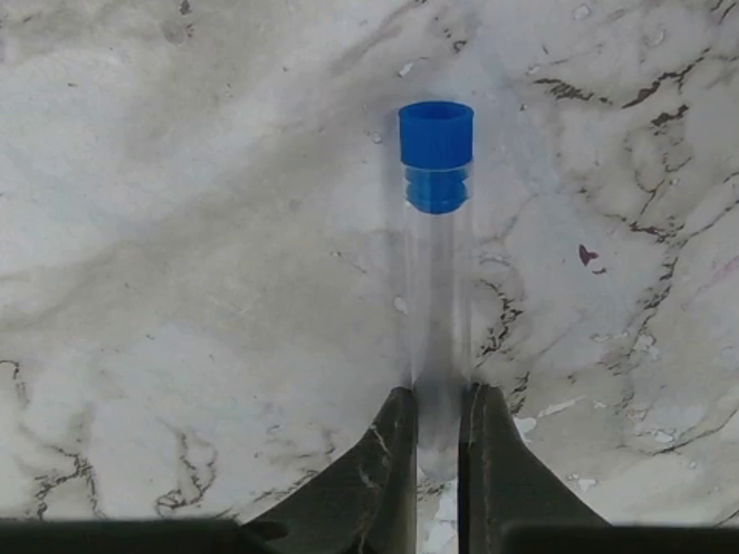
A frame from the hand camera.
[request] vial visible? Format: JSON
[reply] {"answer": true}
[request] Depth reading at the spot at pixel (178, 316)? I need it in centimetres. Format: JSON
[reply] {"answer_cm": 14.2}
